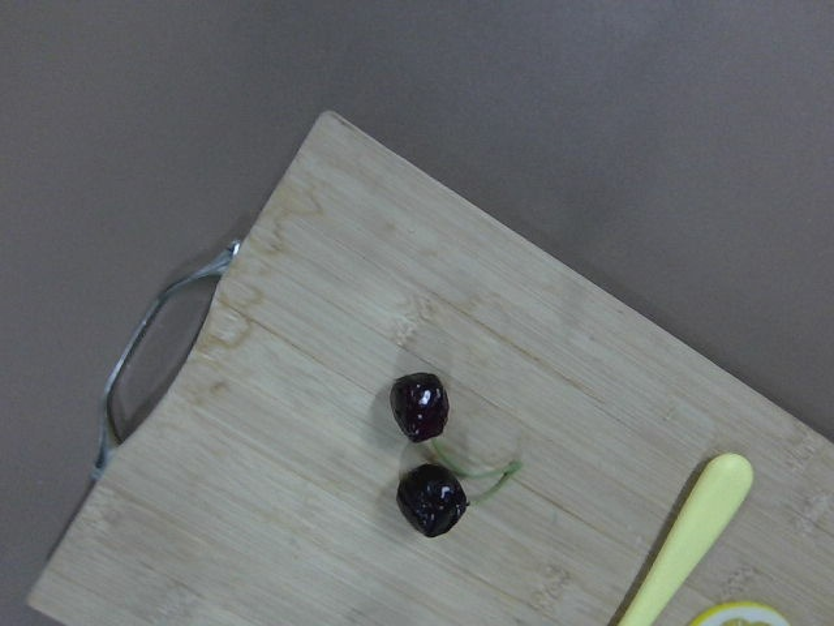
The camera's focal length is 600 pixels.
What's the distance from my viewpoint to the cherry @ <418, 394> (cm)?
Approx. 22.4 centimetres
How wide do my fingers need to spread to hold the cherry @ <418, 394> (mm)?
Approx. 21 millimetres
